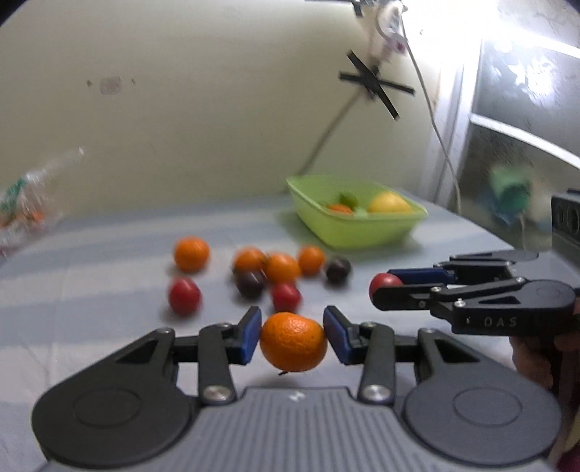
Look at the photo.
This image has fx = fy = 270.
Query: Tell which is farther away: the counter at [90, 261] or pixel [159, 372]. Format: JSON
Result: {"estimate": "counter at [90, 261]"}
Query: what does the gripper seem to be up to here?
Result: it seems to be picking up or putting down a round orange fruit.
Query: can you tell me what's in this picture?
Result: a gripper is over a light countertop with orange, red and dark round fruits scattered on it, and there's a green bowl with more produce at the back.
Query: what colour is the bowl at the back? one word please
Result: green
